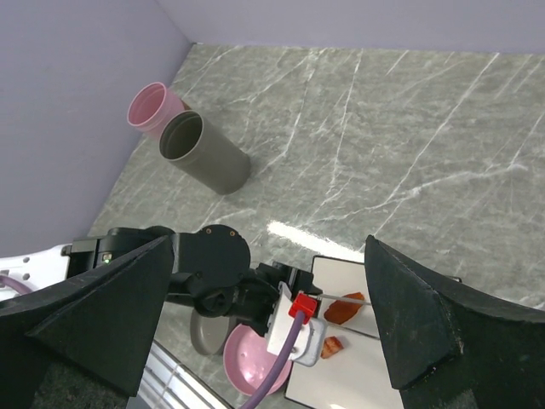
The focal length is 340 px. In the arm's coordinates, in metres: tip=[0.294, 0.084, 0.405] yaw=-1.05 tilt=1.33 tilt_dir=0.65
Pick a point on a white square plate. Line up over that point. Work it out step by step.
White square plate: at (351, 379)
Going straight down, the gripper lands at: (404, 318)
Offset right in the picture ≈ -0.079 m
Offset up in the picture ≈ -0.079 m
Picture right, in the arm's axes = (cos(yaw), sin(yaw)) = (cos(-1.05), sin(-1.05)) = (0.498, -0.867)
Picture up, in the arm's axes = (-sin(yaw), cos(yaw)) = (0.867, 0.498)
Move = offset right · picture right + offset up · picture up = -0.079 · (0.498, -0.867) + (-0.079) · (0.867, 0.498) = (-0.108, 0.029) m
New position = tip + move = (0.294, 0.084) + (-0.108, 0.029) = (0.186, 0.113) m
Distance to move = √((-0.108)² + 0.029²) = 0.112 m
Lined up before the move (within 0.02 m)? 0.112 ≥ 0.02, so no
